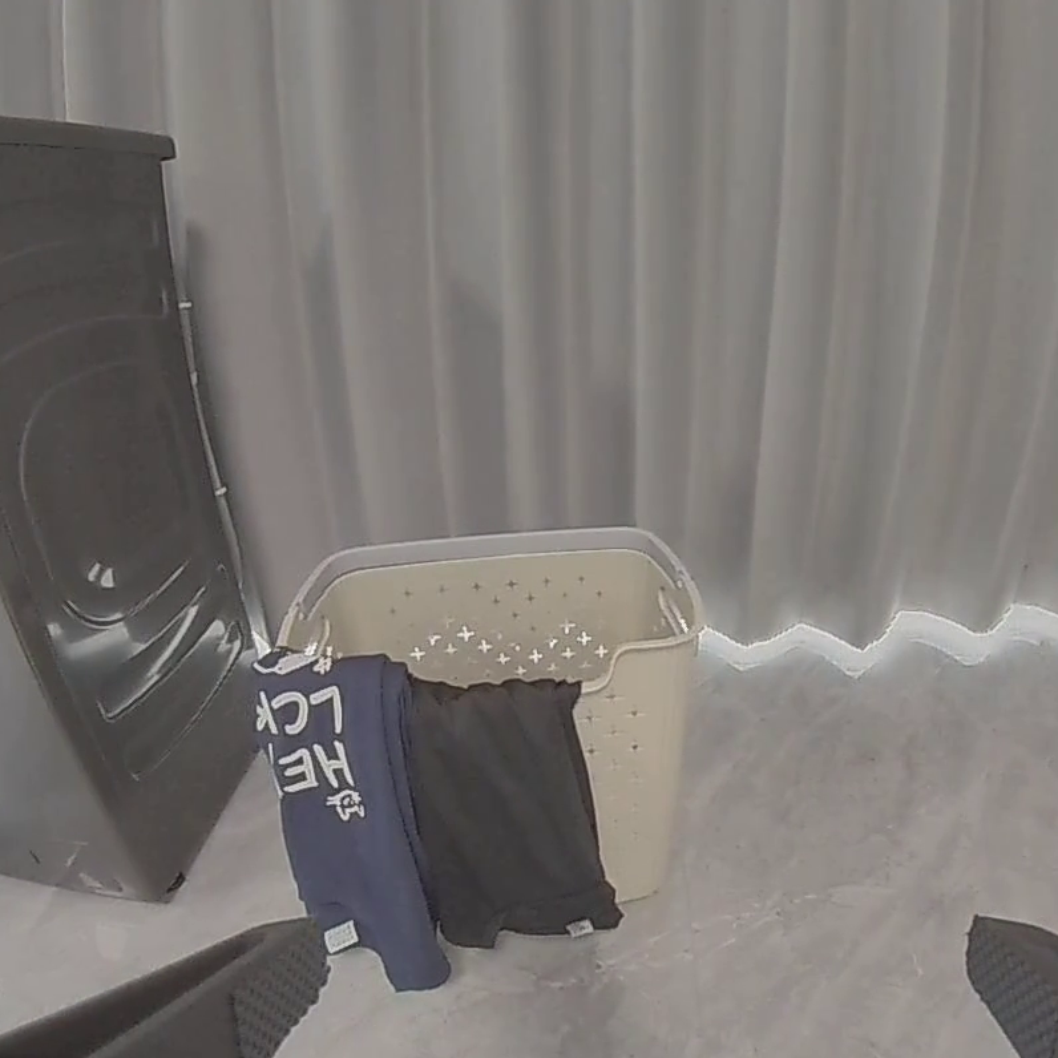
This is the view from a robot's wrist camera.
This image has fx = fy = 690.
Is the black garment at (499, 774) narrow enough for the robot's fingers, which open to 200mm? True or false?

true

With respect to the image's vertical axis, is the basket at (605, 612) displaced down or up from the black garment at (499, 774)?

up

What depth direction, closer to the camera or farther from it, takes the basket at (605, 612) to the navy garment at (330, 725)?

closer

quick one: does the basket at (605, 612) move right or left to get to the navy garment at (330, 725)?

left

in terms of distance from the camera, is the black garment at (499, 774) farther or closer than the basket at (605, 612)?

closer

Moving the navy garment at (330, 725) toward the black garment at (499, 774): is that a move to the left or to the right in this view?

right

